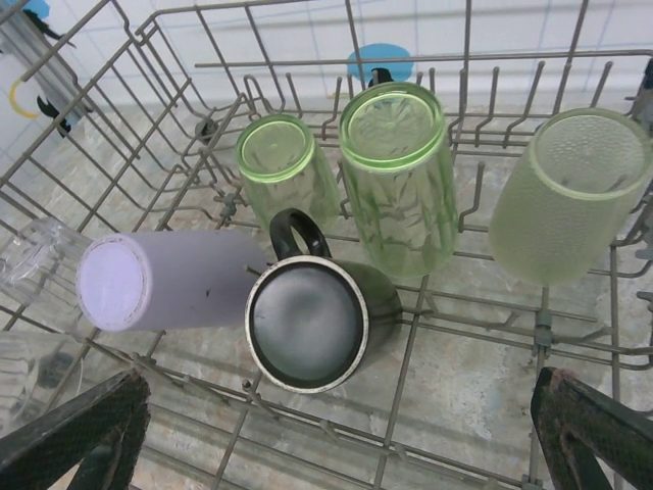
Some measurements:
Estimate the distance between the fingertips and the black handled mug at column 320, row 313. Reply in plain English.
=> Measured from the fingertips, the black handled mug at column 320, row 313 is 13.7cm away.
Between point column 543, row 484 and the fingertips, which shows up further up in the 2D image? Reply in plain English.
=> The fingertips are further up in the 2D image.
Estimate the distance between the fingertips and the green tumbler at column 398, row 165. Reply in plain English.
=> Measured from the fingertips, the green tumbler at column 398, row 165 is 15.0cm away.
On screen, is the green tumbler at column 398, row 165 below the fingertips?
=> No.
